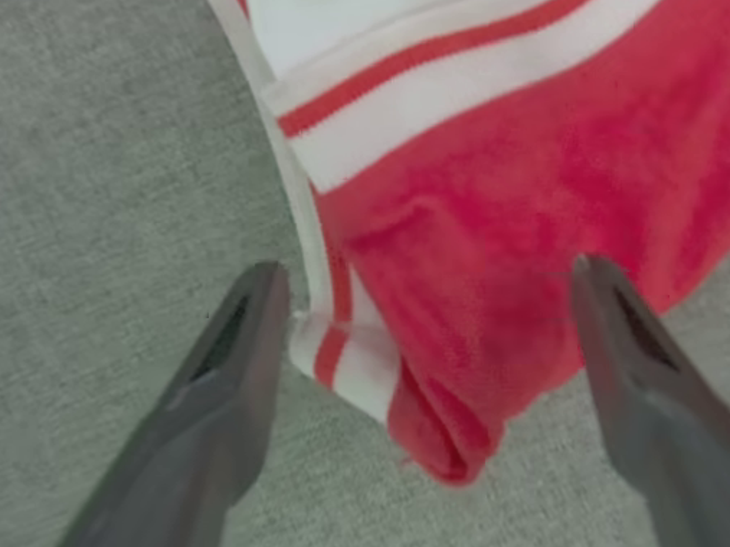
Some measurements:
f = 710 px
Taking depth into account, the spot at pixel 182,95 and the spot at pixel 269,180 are two centimetres apart.
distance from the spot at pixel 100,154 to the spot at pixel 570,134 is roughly nine centimetres
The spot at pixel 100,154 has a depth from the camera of fourteen centimetres.
